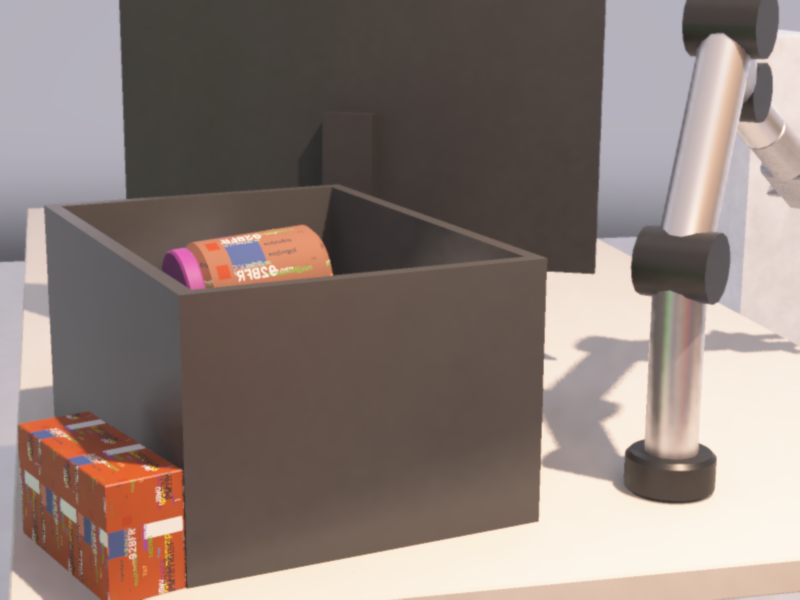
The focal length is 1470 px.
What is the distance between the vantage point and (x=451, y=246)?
1266mm

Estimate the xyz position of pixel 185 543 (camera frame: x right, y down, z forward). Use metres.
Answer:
(-0.155, 0.176, 1.066)

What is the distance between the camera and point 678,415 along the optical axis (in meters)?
1.24

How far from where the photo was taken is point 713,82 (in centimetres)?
123.0

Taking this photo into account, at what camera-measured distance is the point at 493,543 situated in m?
1.16

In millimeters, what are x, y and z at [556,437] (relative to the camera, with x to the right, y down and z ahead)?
(150, 132, 1410)

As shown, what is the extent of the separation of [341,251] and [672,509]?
17.29 inches

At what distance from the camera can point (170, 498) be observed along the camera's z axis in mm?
1051

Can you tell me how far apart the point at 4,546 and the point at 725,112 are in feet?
7.26

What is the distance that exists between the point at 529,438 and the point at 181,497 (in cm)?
29.1

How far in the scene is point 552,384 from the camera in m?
1.58

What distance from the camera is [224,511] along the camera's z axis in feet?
3.52

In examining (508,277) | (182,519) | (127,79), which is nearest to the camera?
(182,519)

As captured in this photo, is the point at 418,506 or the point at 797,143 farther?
the point at 797,143

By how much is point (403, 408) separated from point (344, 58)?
0.59 m

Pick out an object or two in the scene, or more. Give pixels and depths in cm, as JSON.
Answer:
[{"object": "box", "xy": [103, 506], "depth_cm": 102.6}]

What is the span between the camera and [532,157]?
61.99 inches
